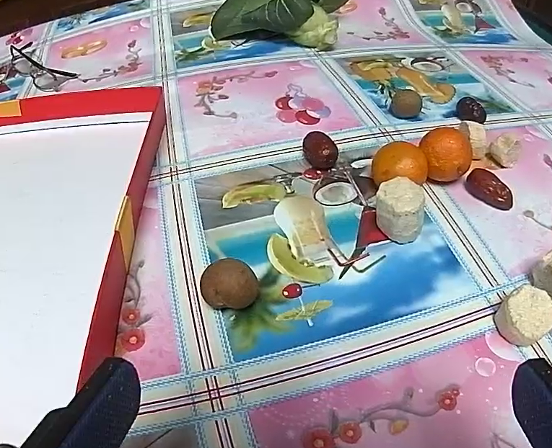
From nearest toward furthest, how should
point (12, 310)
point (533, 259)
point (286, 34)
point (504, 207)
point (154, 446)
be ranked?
1. point (154, 446)
2. point (12, 310)
3. point (533, 259)
4. point (504, 207)
5. point (286, 34)

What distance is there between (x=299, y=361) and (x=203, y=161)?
144mm

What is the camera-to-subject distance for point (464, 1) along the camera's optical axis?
1.559ft

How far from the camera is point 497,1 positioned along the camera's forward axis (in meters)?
0.48

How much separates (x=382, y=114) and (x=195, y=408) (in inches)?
9.18

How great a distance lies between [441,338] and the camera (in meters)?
0.18

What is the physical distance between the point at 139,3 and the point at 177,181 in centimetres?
32.3

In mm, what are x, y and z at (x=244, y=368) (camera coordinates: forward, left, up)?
(171, 13, -57)

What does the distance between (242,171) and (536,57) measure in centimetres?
37.0

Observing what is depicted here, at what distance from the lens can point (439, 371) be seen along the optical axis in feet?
0.54

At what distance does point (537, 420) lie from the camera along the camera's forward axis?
8.3 cm

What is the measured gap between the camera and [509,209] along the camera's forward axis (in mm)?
230

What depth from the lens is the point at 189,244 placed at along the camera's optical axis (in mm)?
221

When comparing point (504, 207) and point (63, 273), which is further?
point (504, 207)

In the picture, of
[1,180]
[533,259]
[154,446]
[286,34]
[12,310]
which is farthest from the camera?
[286,34]

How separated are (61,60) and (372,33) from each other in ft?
1.07

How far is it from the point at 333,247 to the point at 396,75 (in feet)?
0.68

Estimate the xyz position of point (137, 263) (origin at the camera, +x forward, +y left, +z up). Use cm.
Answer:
(21.3, 6.9, -1.9)

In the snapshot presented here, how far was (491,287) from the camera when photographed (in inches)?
7.61

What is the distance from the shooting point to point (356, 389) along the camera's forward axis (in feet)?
0.53

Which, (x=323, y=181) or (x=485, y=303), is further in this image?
(x=323, y=181)

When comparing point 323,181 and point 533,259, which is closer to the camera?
point 533,259

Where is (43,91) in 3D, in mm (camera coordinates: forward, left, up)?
(360, 217, 121)
